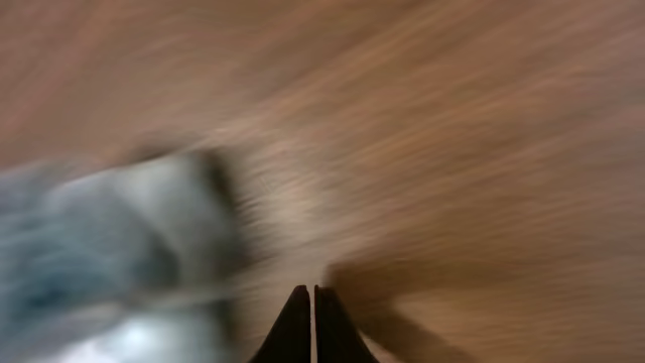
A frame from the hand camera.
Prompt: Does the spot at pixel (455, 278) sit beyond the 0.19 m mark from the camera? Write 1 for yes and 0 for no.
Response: 0

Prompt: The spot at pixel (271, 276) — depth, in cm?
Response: It's about 10.9 cm away.

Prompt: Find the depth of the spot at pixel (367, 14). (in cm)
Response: Roughly 8.3 cm.

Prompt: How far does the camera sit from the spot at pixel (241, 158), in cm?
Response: That's 10.6 cm.

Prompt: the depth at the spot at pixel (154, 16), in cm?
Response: Roughly 11.0 cm.

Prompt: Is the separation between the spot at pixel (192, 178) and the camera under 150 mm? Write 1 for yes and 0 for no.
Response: 1

